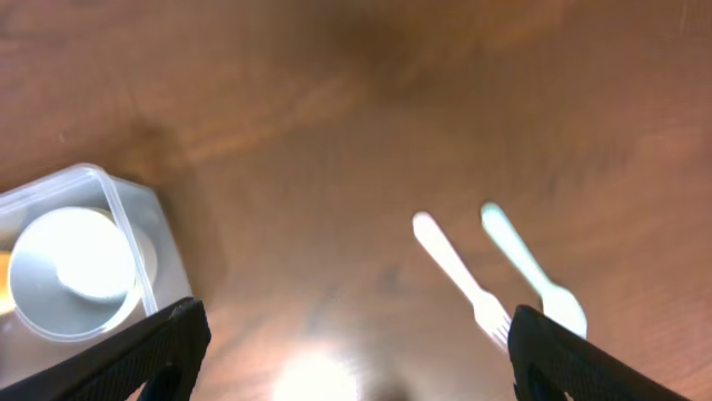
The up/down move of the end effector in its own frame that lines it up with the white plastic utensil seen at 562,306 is 0.189 m down.
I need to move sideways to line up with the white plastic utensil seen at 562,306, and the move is 0.220 m right.
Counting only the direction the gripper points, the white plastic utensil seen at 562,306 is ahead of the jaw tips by 0.227 m.
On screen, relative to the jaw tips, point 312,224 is higher.
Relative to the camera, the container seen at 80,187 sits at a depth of 0.329 m.
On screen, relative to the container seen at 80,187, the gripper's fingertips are lower.
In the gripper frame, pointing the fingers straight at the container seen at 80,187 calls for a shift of 0.252 m left and 0.056 m down.
